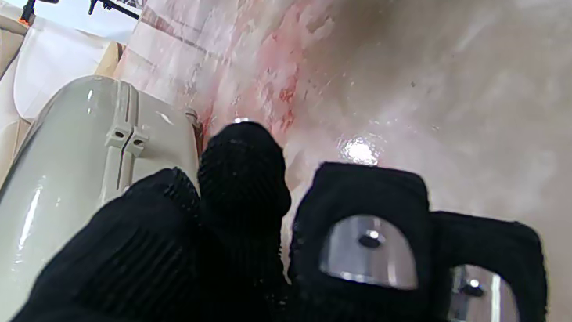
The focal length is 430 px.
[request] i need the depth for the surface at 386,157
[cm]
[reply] 16.2
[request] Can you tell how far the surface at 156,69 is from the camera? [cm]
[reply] 49.2
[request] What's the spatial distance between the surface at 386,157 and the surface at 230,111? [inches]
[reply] 5.7
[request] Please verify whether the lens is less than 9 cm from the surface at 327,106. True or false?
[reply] false
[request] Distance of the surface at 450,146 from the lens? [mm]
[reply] 144
